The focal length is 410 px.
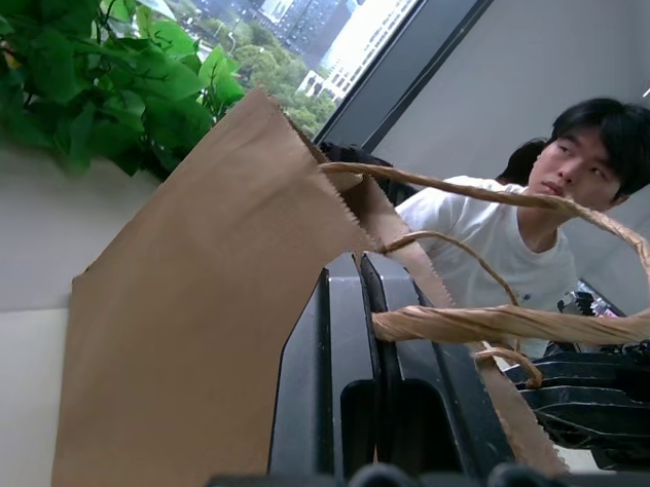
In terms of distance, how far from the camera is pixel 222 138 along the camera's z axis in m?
0.172

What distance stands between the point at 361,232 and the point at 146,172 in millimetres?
331

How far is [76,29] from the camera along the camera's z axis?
0.296 meters

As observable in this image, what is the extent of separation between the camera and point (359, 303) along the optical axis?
70mm

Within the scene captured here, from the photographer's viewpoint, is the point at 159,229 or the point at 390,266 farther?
the point at 159,229

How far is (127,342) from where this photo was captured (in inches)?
6.24

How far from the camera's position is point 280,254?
0.127 m

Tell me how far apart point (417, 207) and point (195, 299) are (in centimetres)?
77.8

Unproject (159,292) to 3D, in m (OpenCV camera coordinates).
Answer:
(-0.066, 0.020, 0.160)

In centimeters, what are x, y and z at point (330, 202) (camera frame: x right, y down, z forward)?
(0.2, -1.3, 12.7)

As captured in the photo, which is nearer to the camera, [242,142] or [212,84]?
[242,142]

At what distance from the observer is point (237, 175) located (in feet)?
0.516

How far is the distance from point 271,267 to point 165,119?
0.295 meters

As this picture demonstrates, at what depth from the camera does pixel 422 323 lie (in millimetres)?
64

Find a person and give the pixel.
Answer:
[492, 233]

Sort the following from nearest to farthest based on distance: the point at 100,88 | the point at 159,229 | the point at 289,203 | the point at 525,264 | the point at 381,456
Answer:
the point at 381,456, the point at 289,203, the point at 159,229, the point at 100,88, the point at 525,264

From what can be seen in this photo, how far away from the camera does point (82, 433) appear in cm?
14.9

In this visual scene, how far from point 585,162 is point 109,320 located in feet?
2.818
